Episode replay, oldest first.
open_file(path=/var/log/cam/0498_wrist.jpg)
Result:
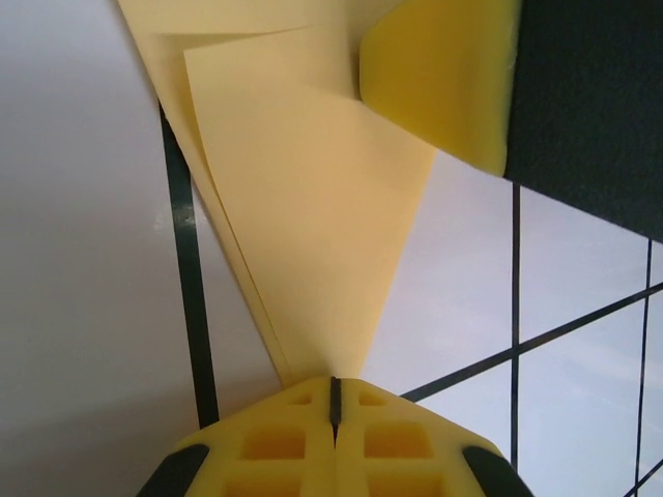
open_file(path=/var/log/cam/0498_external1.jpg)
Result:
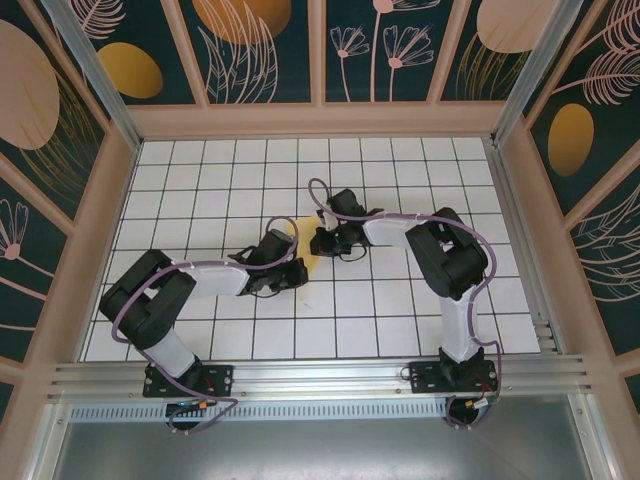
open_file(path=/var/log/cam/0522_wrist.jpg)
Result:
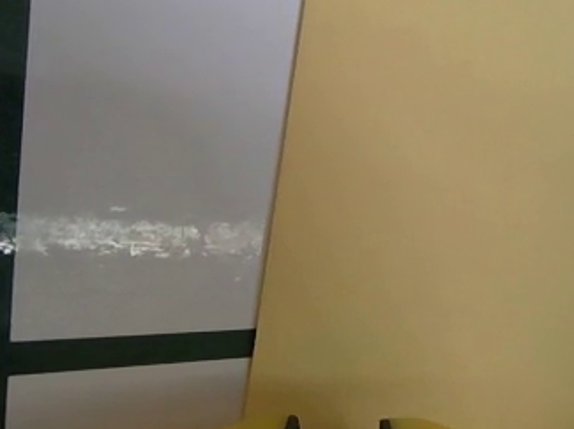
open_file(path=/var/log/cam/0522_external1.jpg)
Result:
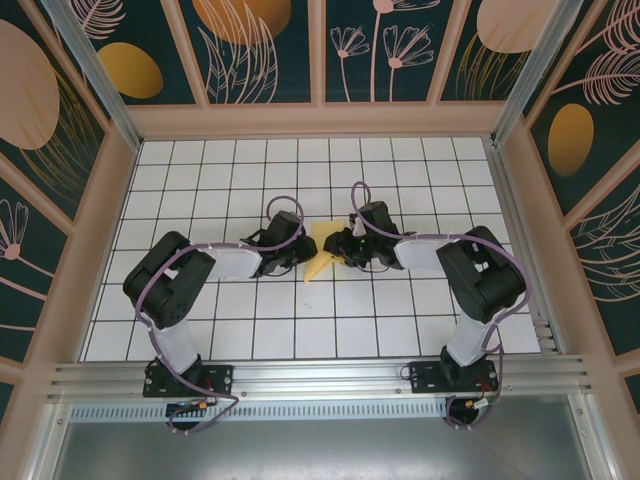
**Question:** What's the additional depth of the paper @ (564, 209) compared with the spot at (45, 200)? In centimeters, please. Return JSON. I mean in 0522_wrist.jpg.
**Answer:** {"value_cm": 4.4}

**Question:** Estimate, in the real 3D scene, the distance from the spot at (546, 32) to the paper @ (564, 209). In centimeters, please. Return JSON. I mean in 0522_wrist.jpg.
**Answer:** {"value_cm": 3.3}

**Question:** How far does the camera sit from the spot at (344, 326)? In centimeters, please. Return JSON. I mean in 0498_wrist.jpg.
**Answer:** {"value_cm": 9.7}

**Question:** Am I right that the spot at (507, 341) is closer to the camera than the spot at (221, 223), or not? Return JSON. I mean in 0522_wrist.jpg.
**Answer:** {"value": false}

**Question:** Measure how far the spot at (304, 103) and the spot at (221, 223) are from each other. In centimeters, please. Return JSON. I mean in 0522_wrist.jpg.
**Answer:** {"value_cm": 2.2}

